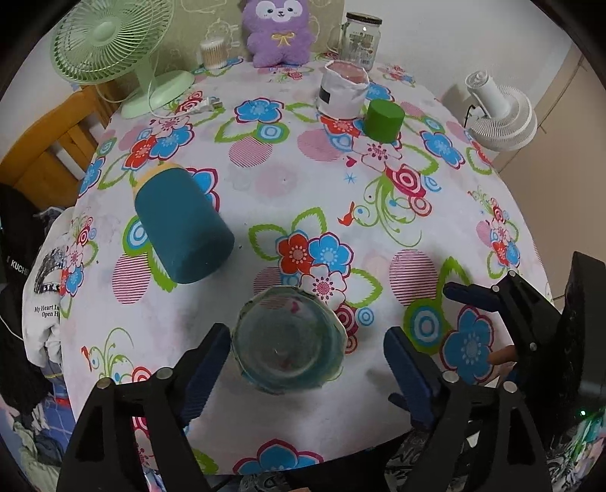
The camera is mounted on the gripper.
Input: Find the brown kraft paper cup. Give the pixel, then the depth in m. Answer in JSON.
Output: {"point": null, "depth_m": null}
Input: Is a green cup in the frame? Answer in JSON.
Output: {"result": true}
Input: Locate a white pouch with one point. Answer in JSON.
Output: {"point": [342, 90]}
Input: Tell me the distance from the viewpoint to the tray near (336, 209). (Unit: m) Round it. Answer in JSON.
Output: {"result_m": null}
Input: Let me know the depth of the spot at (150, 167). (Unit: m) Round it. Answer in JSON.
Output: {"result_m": 0.24}
